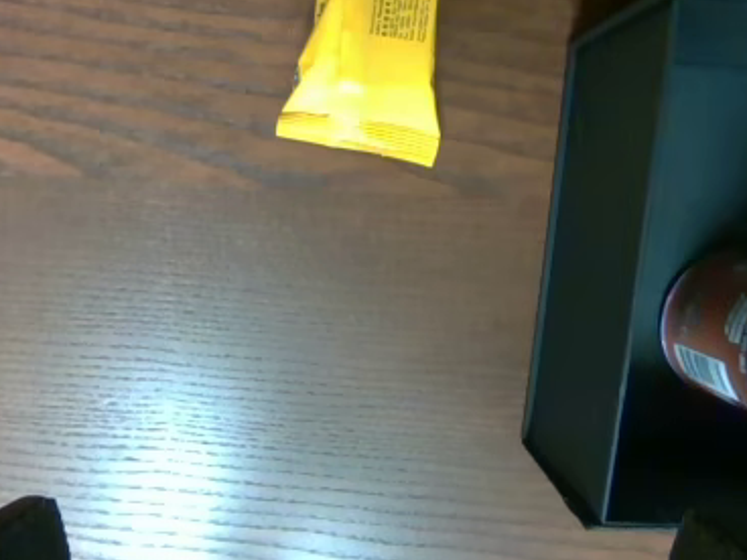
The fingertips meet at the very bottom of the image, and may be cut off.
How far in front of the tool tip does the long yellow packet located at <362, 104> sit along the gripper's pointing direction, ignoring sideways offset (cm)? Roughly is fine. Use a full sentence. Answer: The approach depth from the fingertips to the long yellow packet located at <362, 104> is about 19 cm.
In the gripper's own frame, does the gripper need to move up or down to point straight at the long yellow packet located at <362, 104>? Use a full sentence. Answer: For pointing at the long yellow packet located at <362, 104>, the required vertical shift in the gripper's own frame is up.
